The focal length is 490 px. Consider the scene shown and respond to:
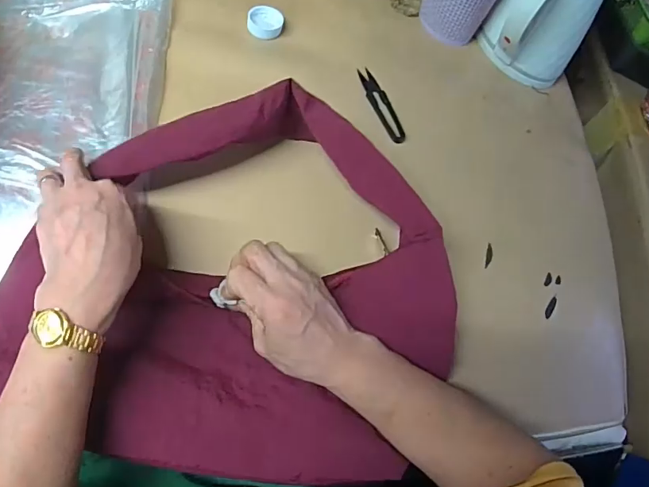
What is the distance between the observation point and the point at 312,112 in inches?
16.69

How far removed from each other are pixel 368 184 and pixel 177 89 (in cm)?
21.8

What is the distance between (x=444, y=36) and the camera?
58.3cm

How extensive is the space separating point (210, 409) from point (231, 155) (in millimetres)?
234

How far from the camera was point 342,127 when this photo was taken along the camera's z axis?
0.430m

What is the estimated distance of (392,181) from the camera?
1.405 ft

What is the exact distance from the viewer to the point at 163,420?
327mm

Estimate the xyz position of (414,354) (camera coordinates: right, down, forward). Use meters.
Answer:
(0.079, 0.091, 0.399)

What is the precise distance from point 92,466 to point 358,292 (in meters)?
0.291

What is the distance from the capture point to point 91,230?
29.4cm

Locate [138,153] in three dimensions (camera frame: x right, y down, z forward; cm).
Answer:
(-15.3, -7.5, 37.8)

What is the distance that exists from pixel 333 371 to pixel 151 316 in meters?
0.155

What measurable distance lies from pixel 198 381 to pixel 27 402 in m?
0.137

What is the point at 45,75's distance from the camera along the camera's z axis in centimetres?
42.7

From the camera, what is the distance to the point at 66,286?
0.908 ft

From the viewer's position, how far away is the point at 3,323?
0.320 m

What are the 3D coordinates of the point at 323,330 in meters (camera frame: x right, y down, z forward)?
(0.001, 0.066, 0.373)
